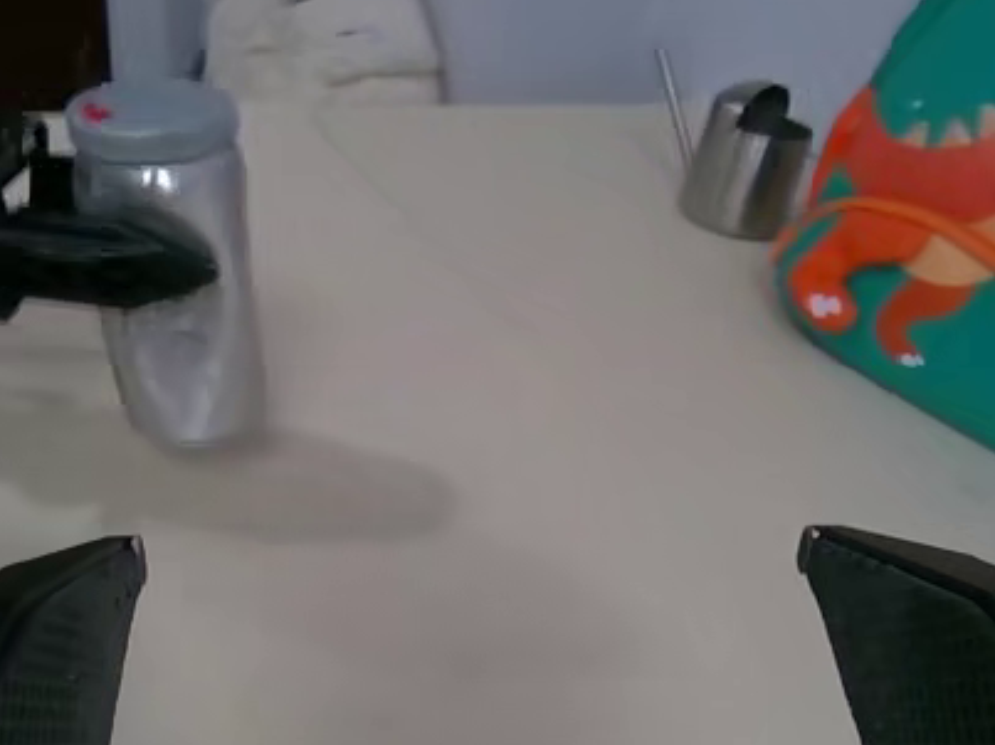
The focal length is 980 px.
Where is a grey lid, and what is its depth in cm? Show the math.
Location: (166, 119)
Edges: (70, 126), (238, 118)
Apparent span = sqrt((238 - 70)^2 + (126 - 118)^2) = 168 px
True span ≈ 5.3 cm
Depth = focal length * true span / apparent span = 980 * 5.3 / 168 = 30.9 cm
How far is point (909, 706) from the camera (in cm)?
8.3
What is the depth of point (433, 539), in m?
0.385
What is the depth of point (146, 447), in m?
0.403
